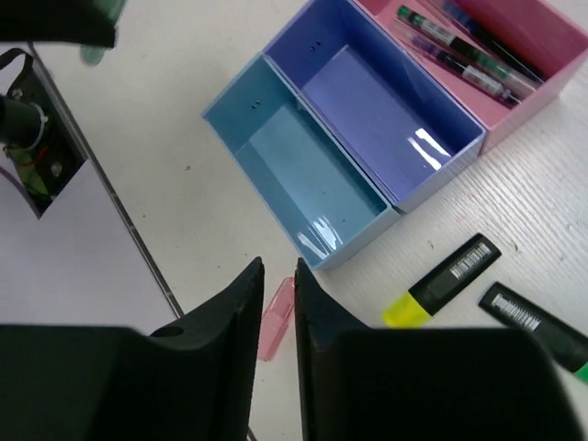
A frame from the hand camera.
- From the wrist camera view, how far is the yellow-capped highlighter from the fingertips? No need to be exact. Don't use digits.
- one hundred eighty-one millimetres
